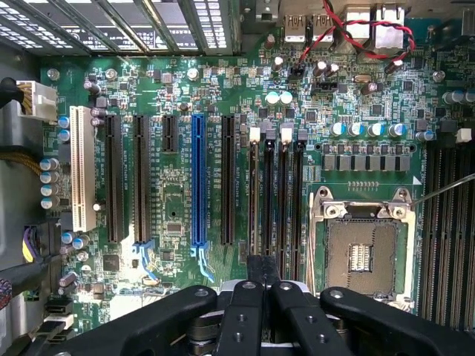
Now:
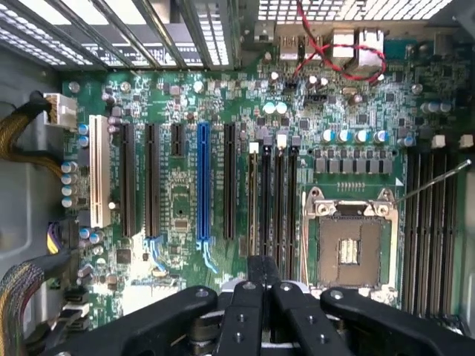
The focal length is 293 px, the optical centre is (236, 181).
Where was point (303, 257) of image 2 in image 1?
[310, 264]
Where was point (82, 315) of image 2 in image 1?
[65, 328]
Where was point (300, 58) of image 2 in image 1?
[308, 41]
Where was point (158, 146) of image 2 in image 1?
[148, 141]
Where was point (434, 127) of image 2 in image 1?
[457, 120]
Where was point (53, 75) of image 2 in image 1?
[29, 60]
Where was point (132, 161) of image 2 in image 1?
[119, 157]
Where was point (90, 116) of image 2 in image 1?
[71, 107]
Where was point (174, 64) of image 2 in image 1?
[166, 48]
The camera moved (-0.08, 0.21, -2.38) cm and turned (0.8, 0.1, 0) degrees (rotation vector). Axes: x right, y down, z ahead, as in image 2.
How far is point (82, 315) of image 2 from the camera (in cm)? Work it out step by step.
Same point in image 1: (65, 328)
Lens distortion: small
With the camera's turn undone = (65, 328) rotated by (-0.8, -0.1, 0) degrees = (63, 333)
Shift in x = 63 − 82 = -19 px
Pixels from centre = 63 − 236 = -173 px
Depth = (focal length × move right − pixels from centre × move ahead) / shift = (293 × (-0.08) − (-173) × (-2.38)) / (-19) = (-23.44 − 411.74) / (-19) = -435.18 / (-19) = 22.9 cm
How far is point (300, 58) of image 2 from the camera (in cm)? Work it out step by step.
Same point in image 1: (308, 41)
Lens distortion: small
With the camera's turn undone = (308, 41) rotated by (-0.8, -0.1, 0) degrees = (307, 46)
Shift in y = 46 − 58 = -12 px
Pixels from centre = 46 − 181 = -135 px
Depth = (focal length × move down − pixels from centre × move ahead) / shift = (293 × 0.21 − (-135) × (-2.38)) / (-12) = (61.53 − 321.3) / (-12) = -259.77 / (-12) = 21.6 cm
